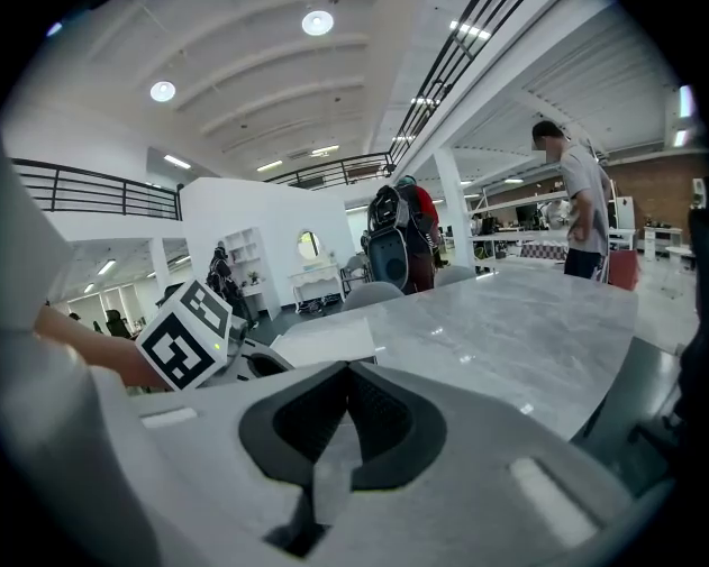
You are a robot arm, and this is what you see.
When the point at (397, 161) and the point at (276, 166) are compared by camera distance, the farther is the point at (276, 166).
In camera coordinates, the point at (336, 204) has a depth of 3.24 m.
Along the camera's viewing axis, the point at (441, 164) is 2.38 m out.
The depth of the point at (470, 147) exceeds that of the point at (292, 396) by 2.54 m.
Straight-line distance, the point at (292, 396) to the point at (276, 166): 7.60 m.
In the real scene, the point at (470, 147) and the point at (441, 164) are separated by 1.30 m, point to point.
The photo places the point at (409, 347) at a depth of 0.39 m.
